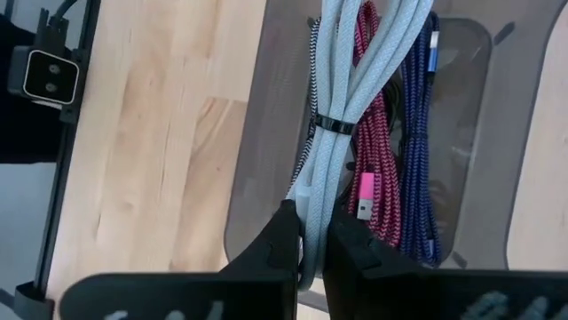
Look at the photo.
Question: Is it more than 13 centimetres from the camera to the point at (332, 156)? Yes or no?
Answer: no

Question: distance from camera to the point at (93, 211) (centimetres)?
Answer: 30.0 centimetres

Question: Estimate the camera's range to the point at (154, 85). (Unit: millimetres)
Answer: 280 millimetres

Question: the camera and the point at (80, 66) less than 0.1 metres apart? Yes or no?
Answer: no

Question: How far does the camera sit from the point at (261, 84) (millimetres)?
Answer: 245 millimetres

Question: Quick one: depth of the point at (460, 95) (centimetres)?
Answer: 19.8 centimetres

